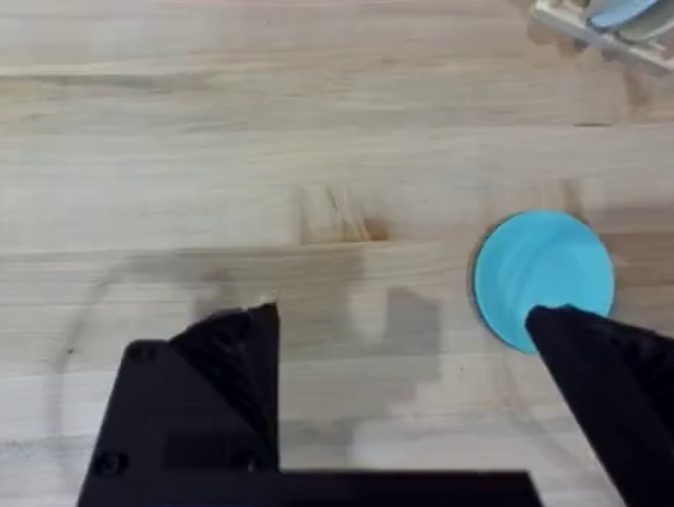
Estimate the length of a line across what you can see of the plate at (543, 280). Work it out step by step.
True span ≈ 11.9 cm
Opposite edges: (477, 308), (604, 242)
Span in pixels = √((604 - 477)² + (308 - 242)²) = 143 px
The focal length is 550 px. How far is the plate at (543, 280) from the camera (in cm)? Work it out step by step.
Depth = focal length × true span / span in pixels = 550 × 11.9 / 143 = 45.8 cm
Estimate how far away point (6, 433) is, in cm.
41.1
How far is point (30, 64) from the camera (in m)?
0.425
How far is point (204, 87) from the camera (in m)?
0.435
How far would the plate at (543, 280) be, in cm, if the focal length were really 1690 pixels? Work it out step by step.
Depth = focal length × true span / span in pixels = 1690 × 11.9 / 143 = 140.6 cm
